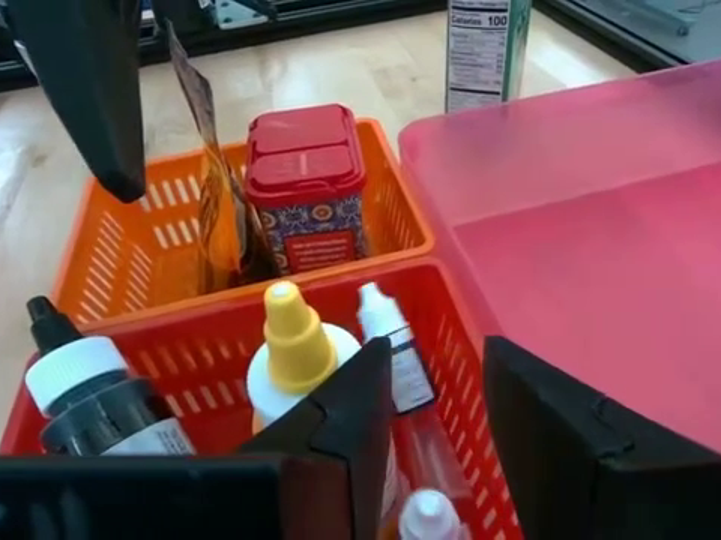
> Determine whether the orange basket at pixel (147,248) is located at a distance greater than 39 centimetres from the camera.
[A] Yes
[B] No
[B] No
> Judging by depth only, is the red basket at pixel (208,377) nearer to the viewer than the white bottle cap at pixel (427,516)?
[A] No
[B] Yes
[A] No
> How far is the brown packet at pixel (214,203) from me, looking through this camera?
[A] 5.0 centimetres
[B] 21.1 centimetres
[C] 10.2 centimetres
[B] 21.1 centimetres
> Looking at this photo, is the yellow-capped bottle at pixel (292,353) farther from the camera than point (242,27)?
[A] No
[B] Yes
[A] No
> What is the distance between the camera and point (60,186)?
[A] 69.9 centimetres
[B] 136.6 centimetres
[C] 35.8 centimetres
[C] 35.8 centimetres
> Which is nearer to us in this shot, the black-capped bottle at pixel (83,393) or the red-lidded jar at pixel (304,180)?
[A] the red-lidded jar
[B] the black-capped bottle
[B] the black-capped bottle
